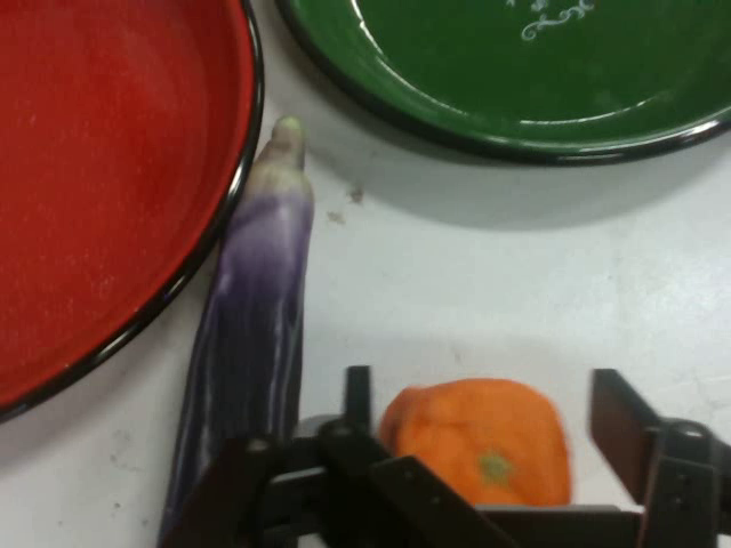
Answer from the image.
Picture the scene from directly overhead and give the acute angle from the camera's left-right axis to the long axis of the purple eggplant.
86°

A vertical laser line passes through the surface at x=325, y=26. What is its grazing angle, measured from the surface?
34°

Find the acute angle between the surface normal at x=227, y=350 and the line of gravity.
3°

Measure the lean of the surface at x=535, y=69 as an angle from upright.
90°

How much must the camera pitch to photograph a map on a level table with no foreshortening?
20°

